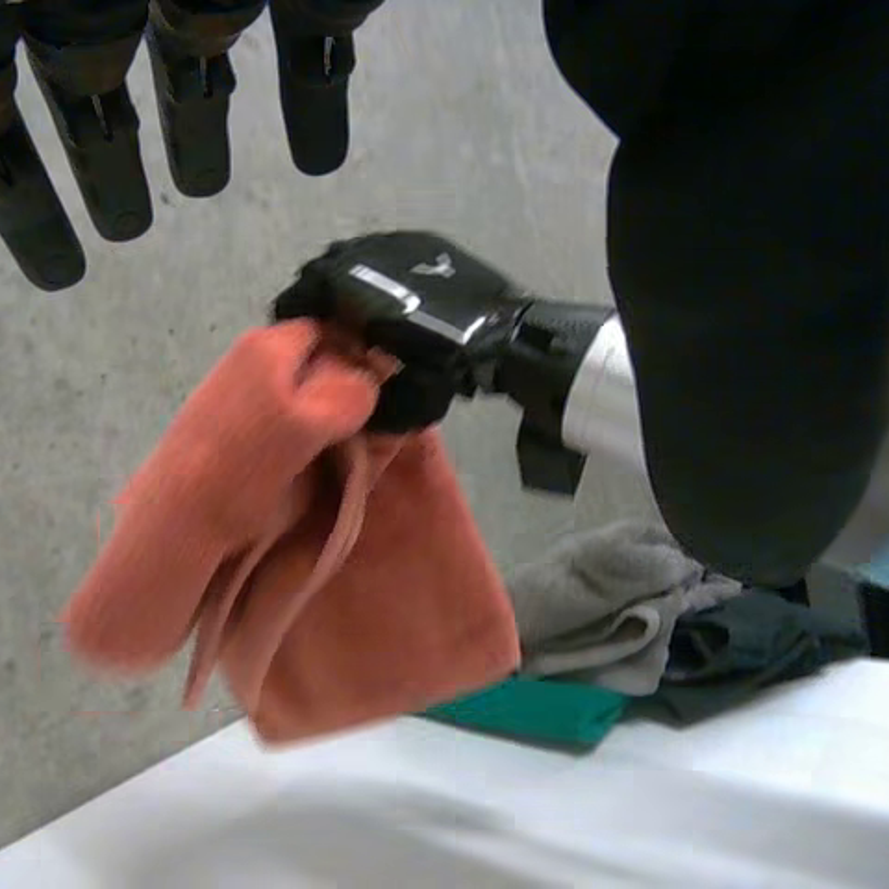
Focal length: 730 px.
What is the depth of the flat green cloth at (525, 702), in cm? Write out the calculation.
Actual size ≈ 5.3 cm
Edge pixels: (521, 741), (529, 680)
Size in the image = sqrt((529 - 521)^2 + (741 - 680)^2) = 62 px
Distance from the camera = focal length * actual size / size in the image = 730 * 5.3 / 62 = 62.4 cm
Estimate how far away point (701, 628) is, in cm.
61.5
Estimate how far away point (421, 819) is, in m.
0.550
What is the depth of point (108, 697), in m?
0.724
